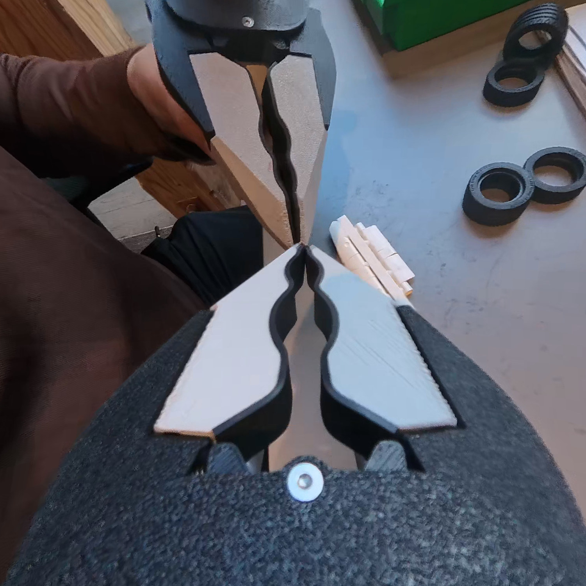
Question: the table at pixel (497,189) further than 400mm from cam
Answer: No

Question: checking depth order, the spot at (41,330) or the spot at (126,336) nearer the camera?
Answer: The spot at (41,330)

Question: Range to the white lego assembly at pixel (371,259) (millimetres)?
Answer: 244mm

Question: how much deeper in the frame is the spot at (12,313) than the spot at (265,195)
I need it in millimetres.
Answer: 73mm

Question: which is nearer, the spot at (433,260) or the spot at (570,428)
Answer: The spot at (570,428)

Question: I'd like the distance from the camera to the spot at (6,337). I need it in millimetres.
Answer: 213mm

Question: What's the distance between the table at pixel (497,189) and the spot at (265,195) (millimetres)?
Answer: 200mm

